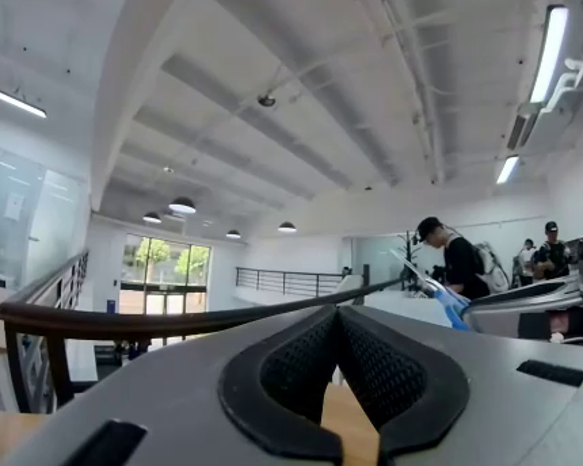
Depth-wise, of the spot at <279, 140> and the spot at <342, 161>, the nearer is the spot at <279, 140>.
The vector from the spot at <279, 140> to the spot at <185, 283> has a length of 5.95 meters.
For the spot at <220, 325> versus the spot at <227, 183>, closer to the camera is the spot at <220, 325>.
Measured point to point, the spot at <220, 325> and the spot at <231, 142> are 4.12 meters apart.
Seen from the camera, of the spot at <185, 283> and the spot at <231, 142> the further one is the spot at <185, 283>.
